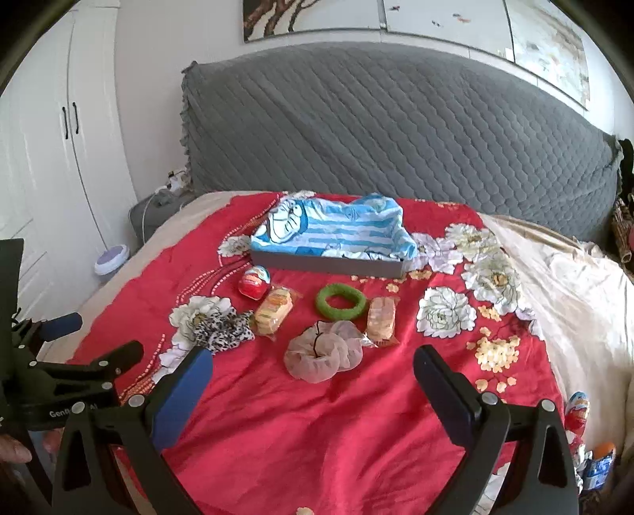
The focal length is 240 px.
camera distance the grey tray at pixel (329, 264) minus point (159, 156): -651 mm
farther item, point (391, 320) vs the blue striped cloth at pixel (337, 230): The blue striped cloth at pixel (337, 230)
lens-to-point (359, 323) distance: 353 mm
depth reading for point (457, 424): 65 mm
